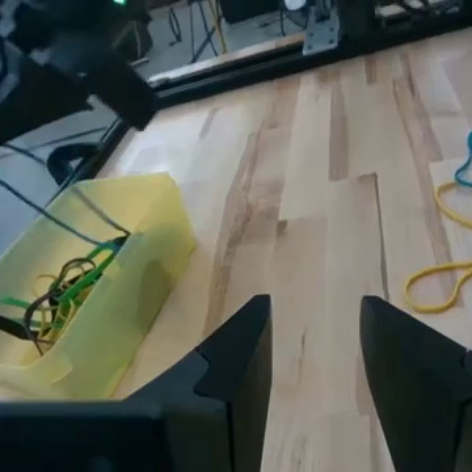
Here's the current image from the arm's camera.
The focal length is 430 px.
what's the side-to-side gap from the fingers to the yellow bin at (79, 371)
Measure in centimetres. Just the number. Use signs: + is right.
-13.3
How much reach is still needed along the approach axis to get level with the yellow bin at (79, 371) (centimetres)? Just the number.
12.0
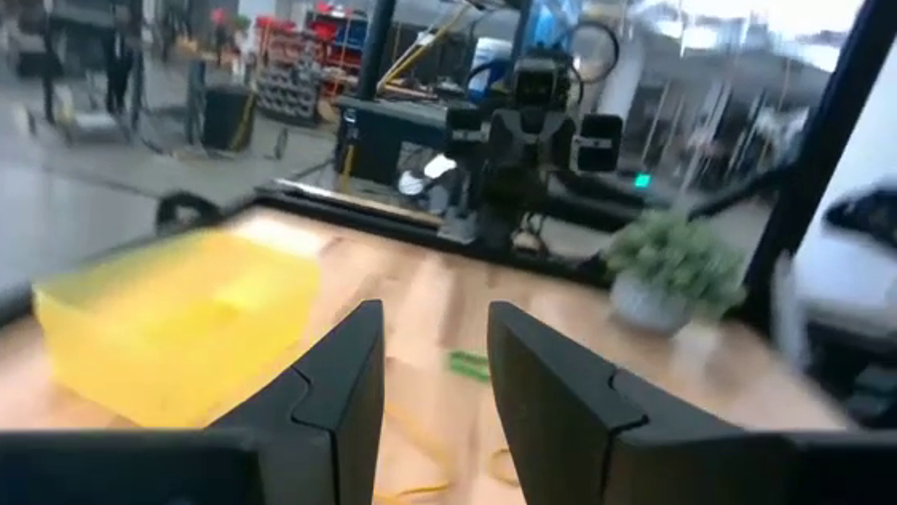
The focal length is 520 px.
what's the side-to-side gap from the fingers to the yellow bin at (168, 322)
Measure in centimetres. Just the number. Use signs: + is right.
-16.9
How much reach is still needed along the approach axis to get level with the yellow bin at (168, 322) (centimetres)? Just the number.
22.5
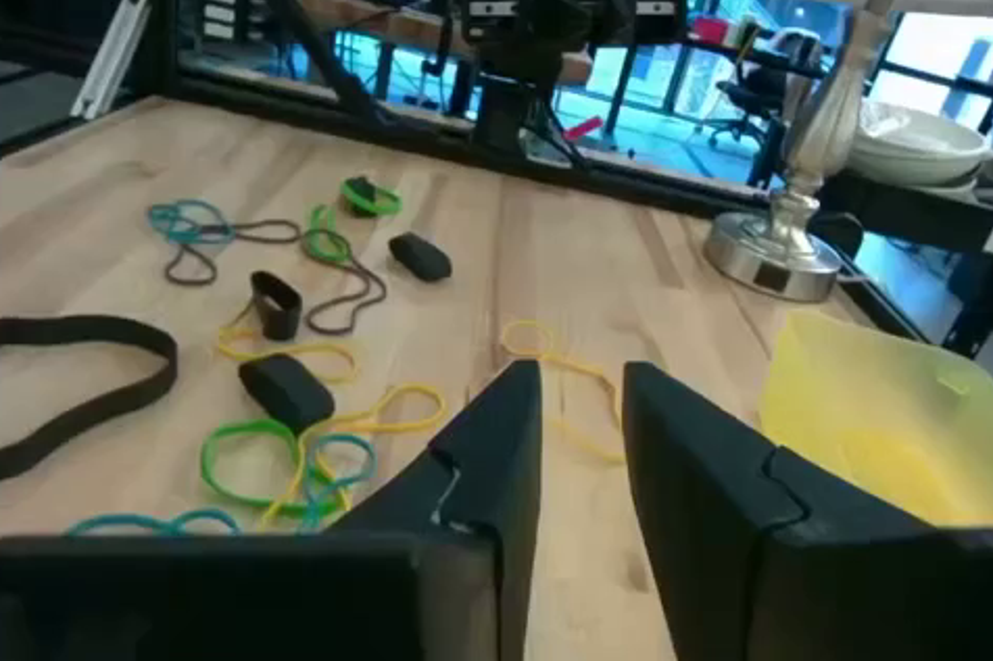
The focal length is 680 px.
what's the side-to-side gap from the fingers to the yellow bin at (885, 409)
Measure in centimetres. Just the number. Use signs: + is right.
21.8
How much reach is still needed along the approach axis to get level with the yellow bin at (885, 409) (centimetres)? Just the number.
28.4
